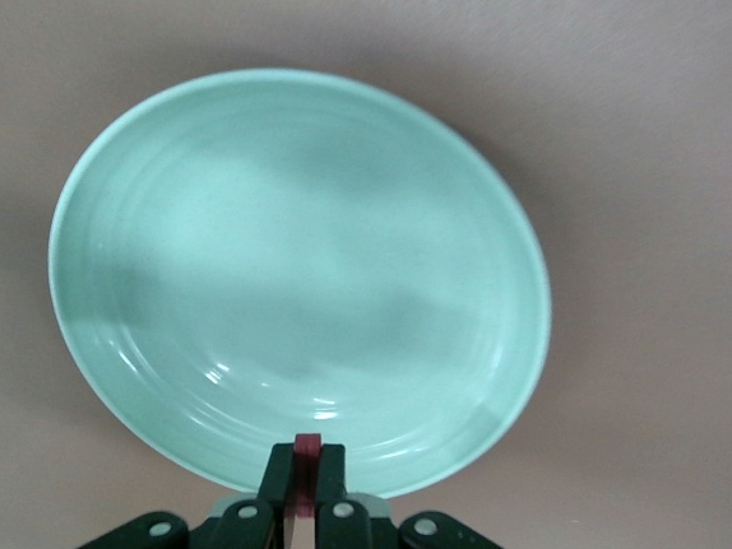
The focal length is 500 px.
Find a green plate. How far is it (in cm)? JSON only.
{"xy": [297, 266], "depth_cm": 20.7}
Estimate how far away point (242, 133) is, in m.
0.18
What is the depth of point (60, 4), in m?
0.17
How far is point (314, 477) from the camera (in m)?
0.15
